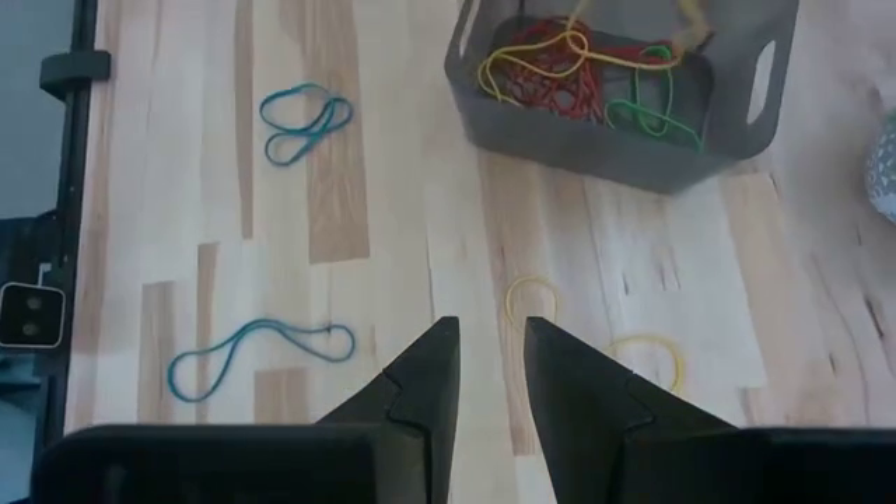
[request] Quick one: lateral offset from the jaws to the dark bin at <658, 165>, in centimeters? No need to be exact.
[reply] right 12 centimeters
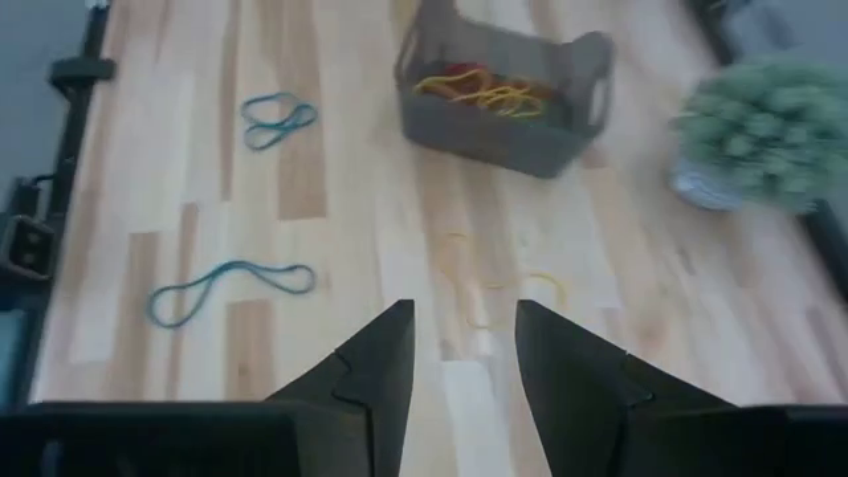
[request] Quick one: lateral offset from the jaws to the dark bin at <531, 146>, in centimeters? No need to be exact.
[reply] right 9 centimeters
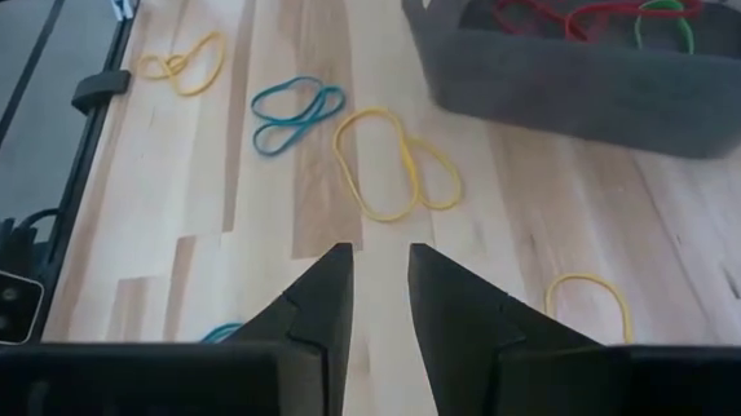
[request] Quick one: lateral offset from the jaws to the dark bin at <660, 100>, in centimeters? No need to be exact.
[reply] right 14 centimeters
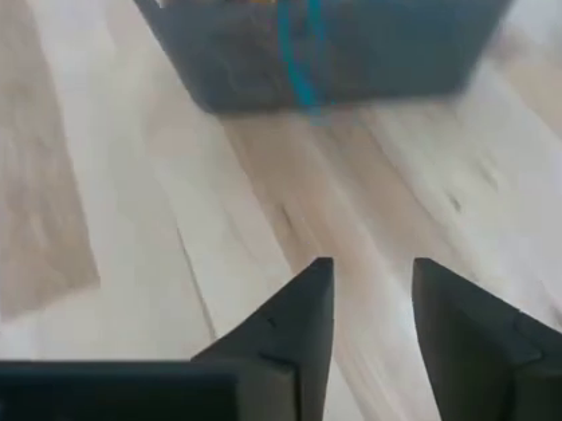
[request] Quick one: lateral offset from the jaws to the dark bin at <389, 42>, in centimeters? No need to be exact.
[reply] right 2 centimeters
